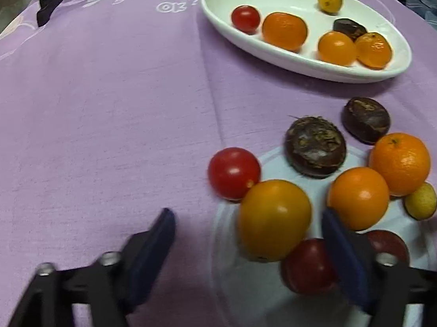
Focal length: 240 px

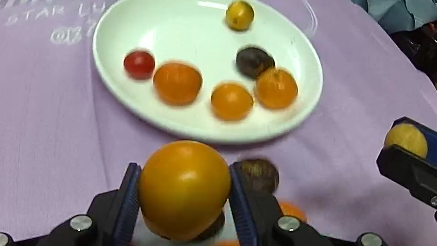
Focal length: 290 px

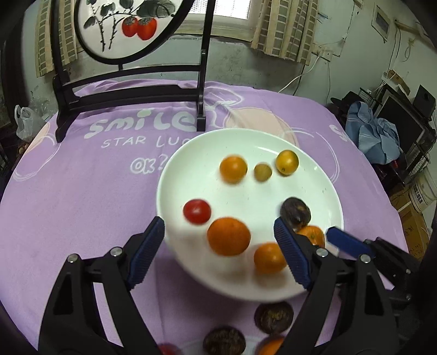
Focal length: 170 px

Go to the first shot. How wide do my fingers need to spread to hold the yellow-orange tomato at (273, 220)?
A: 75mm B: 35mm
B
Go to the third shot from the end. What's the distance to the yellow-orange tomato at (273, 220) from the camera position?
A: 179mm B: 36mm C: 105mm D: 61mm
C
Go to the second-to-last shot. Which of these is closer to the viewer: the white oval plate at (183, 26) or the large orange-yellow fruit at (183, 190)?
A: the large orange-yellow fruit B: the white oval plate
A
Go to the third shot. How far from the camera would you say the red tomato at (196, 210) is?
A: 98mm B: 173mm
B
